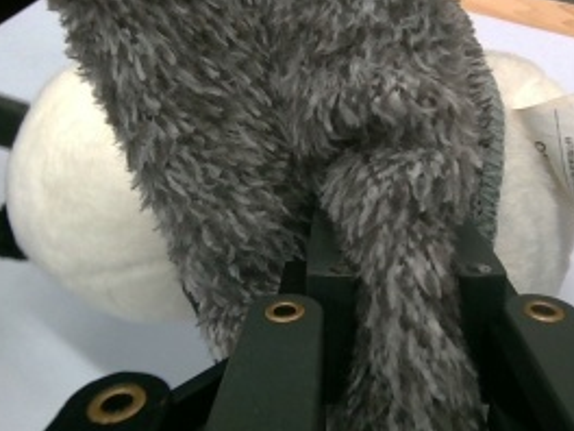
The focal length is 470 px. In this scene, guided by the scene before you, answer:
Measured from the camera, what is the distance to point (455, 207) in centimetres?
7.9

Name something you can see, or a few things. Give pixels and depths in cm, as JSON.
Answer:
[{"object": "plush panda", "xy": [72, 218], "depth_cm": 17.4}]

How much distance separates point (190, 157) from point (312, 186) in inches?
0.93

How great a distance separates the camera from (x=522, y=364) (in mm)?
60

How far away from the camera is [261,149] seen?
0.092 metres

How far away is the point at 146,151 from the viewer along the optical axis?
92mm

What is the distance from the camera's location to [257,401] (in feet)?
0.182

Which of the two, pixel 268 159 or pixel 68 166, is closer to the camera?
pixel 268 159

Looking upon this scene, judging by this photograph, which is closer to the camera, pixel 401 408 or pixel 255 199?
pixel 401 408

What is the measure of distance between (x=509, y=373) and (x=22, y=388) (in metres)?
0.257

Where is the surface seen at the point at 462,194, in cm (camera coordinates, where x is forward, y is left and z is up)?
(8.0, -3.1, 0.4)

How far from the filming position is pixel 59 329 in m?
0.268

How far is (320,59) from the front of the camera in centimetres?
8.3

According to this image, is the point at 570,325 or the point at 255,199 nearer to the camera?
the point at 570,325

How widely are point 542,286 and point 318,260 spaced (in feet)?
0.267

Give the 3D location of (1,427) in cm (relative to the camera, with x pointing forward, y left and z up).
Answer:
(24.5, 13.5, -10.1)

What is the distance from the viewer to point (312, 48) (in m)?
0.084

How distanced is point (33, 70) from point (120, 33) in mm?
382
